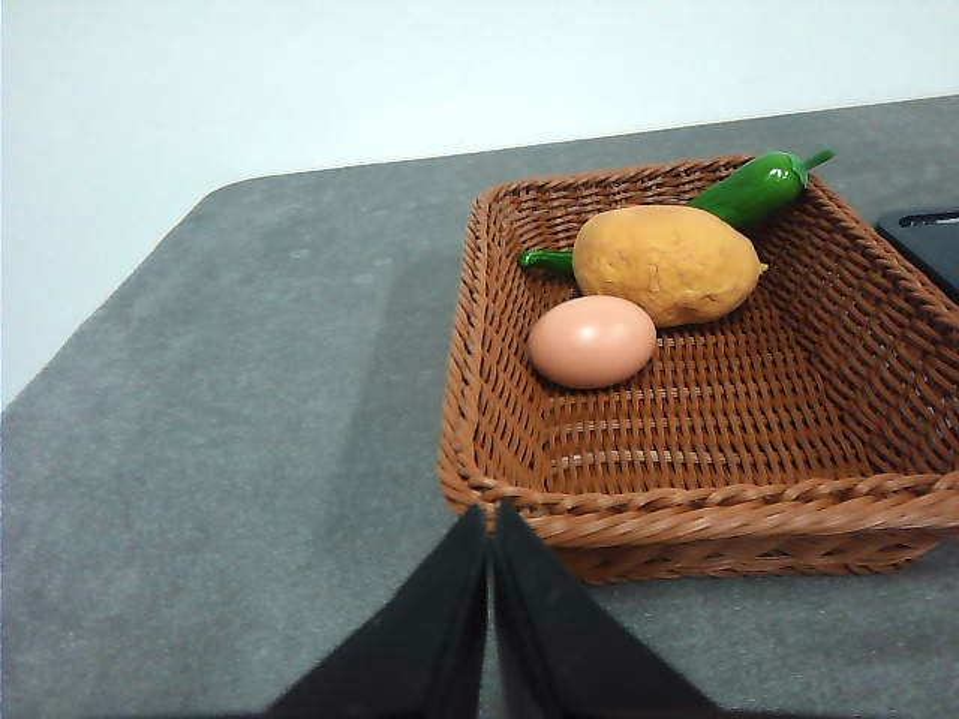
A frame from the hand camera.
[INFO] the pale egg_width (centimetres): 4.3
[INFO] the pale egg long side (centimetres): 6.0
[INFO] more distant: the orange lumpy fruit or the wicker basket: orange lumpy fruit
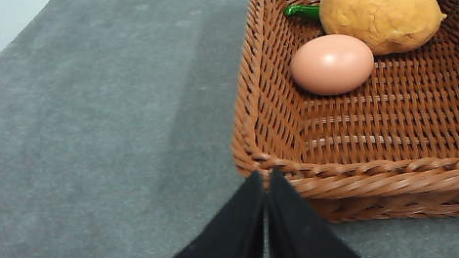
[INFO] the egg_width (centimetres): 4.2
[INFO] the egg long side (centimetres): 6.0
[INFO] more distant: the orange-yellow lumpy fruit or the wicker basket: orange-yellow lumpy fruit
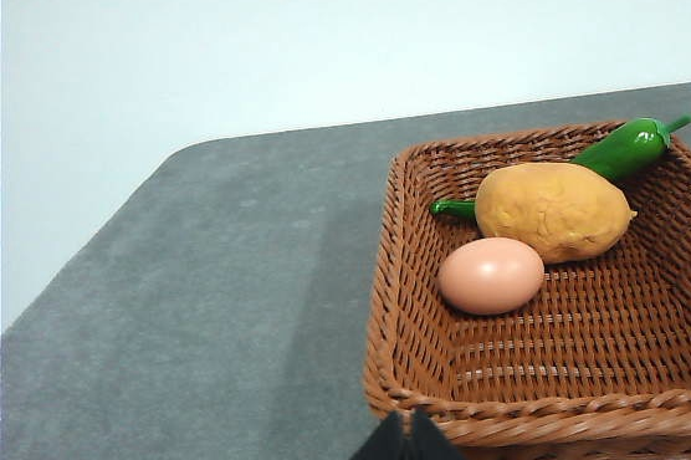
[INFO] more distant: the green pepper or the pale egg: green pepper
